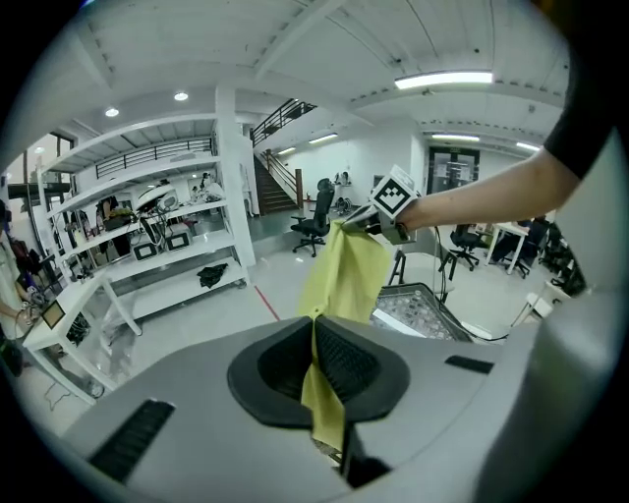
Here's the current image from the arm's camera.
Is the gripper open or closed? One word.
Closed

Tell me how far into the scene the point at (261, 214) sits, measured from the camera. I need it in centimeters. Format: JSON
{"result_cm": 390}

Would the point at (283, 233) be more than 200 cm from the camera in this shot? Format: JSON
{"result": true}

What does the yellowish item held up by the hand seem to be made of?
It seems to be made of fabric.

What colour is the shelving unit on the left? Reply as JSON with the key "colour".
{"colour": "white"}

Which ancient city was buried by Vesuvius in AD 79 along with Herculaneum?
Pompeii

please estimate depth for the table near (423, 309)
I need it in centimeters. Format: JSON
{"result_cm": 50}

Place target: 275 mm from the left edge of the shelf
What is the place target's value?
The place target is 275 mm from the left edge of the shelf.

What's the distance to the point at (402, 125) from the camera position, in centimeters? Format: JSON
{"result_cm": 262}

